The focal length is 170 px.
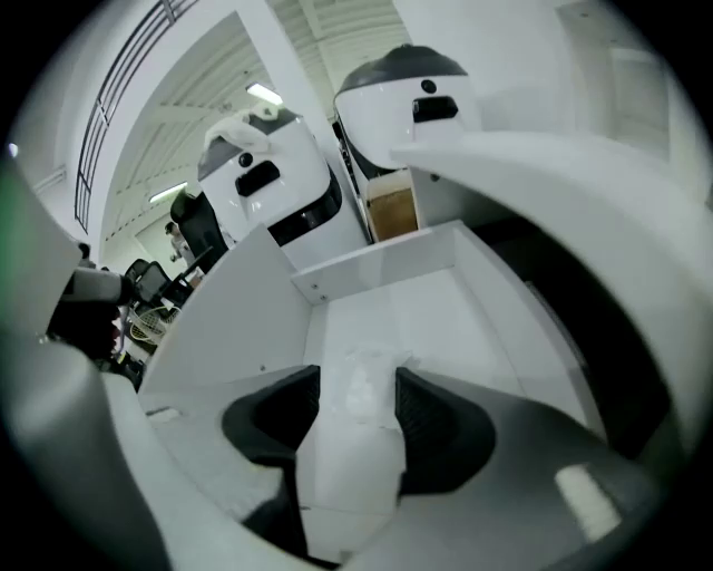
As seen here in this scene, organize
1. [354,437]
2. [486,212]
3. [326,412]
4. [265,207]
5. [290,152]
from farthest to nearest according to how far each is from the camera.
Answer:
1. [265,207]
2. [290,152]
3. [486,212]
4. [326,412]
5. [354,437]

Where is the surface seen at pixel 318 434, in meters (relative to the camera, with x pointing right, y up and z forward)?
(-0.051, -0.195, 0.173)

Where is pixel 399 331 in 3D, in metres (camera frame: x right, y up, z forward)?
(0.064, -0.072, 0.245)

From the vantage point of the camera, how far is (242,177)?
0.486 meters

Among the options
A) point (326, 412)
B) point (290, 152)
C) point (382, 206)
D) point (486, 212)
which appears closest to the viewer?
point (326, 412)

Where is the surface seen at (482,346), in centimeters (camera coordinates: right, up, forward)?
(16.3, -8.0, 18.1)

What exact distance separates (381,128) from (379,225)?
0.380 metres

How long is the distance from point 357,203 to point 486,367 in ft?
2.873

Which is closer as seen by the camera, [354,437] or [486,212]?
[354,437]

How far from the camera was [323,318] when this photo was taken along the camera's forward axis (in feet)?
1.036

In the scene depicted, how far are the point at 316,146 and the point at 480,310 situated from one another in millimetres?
784

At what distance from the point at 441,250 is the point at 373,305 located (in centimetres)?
15.1

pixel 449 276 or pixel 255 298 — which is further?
pixel 449 276

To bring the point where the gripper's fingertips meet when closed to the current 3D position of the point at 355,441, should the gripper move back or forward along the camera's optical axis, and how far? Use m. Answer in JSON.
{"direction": "forward", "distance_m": 0.049}

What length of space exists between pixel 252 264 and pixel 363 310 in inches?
7.67

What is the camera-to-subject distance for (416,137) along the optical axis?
437 mm

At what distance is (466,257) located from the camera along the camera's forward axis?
0.748ft

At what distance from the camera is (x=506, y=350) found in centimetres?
15.7

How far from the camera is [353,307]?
308mm

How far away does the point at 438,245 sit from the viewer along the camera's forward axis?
260mm

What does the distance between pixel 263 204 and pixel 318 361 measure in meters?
0.617

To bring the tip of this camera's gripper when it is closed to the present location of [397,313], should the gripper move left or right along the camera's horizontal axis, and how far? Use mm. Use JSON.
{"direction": "right", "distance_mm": 72}

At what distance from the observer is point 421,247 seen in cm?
26.2

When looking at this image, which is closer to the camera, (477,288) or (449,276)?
(477,288)

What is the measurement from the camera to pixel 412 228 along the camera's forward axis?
0.380 metres

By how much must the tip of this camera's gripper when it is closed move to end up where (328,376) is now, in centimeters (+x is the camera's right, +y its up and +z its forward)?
(-3.6, -8.5, 12.5)

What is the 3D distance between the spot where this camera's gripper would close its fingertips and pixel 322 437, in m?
0.159
